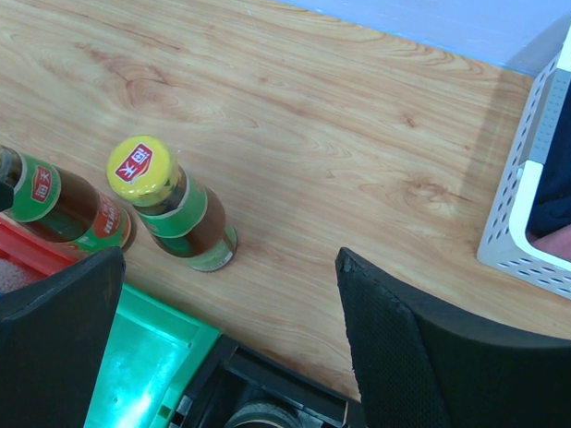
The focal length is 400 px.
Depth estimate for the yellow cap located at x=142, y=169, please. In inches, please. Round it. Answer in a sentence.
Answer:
The distance from the camera to the yellow cap located at x=142, y=169 is 7 inches.
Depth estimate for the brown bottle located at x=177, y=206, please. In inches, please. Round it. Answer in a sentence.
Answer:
The distance from the camera to the brown bottle located at x=177, y=206 is 8 inches.
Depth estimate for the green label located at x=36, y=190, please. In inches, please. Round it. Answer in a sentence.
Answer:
The distance from the camera to the green label located at x=36, y=190 is 9 inches.
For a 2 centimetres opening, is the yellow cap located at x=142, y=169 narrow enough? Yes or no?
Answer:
no
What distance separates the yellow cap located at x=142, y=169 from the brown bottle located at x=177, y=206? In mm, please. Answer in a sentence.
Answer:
As the crow flies, the yellow cap located at x=142, y=169 to the brown bottle located at x=177, y=206 is 33 millimetres.
